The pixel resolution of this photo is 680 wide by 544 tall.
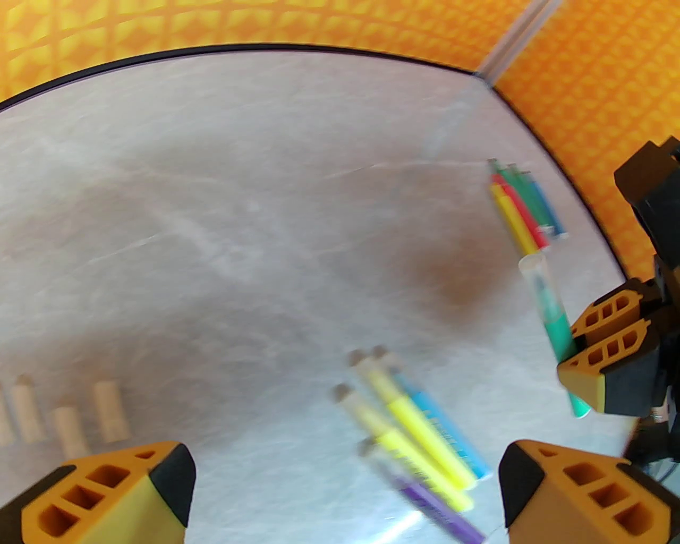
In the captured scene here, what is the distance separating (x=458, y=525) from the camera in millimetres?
202

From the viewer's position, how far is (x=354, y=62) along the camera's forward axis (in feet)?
1.467

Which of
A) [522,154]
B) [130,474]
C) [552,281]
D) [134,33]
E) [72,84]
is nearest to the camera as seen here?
[130,474]

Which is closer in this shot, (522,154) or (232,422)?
(232,422)

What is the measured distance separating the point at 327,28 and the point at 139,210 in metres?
0.409

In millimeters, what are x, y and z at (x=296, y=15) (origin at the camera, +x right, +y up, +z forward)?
(-60, 382, 385)

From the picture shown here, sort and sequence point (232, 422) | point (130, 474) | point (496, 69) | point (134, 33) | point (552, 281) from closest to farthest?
point (130, 474) < point (552, 281) < point (232, 422) < point (134, 33) < point (496, 69)

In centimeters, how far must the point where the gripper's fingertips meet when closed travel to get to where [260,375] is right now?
13.6

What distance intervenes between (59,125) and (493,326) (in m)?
0.475

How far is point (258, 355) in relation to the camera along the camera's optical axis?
0.226 meters

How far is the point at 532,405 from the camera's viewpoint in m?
0.291

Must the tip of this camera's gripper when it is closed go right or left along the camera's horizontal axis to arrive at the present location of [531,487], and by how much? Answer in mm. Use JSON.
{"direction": "right", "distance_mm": 55}

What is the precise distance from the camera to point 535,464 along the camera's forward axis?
0.071 metres

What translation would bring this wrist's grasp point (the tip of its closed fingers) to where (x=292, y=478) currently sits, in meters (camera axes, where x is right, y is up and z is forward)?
(-0.023, -0.074, 0.105)

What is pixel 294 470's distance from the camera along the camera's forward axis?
0.200m

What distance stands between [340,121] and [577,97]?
0.568 metres

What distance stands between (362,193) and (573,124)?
1.942ft

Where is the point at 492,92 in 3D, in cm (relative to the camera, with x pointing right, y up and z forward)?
(33.0, 41.5, 62.5)

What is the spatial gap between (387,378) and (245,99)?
30.6cm

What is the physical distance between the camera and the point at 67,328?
180 millimetres

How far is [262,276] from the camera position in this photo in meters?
0.251

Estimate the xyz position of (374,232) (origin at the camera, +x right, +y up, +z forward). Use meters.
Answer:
(0.031, 0.046, 0.307)

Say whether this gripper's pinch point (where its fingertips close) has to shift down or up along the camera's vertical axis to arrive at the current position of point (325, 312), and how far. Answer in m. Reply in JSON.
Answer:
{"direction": "up", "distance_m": 0.027}

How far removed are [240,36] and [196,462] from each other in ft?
1.620

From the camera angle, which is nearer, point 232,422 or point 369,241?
point 232,422

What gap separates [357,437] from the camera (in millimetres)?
224

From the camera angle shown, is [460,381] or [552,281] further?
[460,381]
